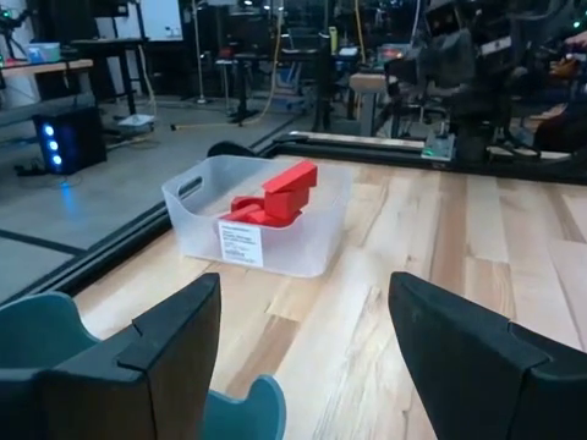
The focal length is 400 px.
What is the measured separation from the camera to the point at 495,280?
0.396 metres

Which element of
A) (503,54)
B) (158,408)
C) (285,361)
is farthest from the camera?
(503,54)

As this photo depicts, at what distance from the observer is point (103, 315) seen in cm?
34.9

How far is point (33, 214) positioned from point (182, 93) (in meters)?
3.323

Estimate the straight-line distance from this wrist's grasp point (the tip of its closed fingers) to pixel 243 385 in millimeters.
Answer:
202

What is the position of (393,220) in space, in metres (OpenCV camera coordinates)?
(0.127, 0.001, 0.518)

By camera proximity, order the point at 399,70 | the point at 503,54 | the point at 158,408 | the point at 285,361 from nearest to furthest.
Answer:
1. the point at 158,408
2. the point at 285,361
3. the point at 503,54
4. the point at 399,70

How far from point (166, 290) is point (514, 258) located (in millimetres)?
364

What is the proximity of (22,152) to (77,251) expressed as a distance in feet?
6.903

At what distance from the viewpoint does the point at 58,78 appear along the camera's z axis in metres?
3.518

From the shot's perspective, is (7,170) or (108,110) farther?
(108,110)

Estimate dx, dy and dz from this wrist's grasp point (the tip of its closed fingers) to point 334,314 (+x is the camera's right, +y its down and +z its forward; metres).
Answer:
(0.033, 0.064, 0.243)

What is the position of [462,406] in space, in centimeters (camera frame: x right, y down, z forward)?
(3.2, 3.5, 7.5)

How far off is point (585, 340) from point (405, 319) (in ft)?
1.020

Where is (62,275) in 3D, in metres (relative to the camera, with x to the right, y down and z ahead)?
(-0.232, 0.056, 0.382)

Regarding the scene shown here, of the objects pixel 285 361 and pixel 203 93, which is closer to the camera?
pixel 285 361

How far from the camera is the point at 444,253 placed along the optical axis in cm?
44.5

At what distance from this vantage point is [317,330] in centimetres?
33.3

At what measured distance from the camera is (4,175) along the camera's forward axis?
10.982 feet

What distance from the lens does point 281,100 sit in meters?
5.140

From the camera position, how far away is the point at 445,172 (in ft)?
2.222

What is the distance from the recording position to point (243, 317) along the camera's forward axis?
0.349m

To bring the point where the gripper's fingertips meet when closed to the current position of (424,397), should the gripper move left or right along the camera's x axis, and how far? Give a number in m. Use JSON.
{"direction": "right", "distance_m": 0.026}

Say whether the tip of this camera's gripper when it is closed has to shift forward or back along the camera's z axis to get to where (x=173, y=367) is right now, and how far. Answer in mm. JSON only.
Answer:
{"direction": "back", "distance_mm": 43}

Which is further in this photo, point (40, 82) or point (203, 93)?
point (203, 93)

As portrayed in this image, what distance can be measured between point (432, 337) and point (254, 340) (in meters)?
0.257

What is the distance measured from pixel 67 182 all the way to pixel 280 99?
2867 millimetres
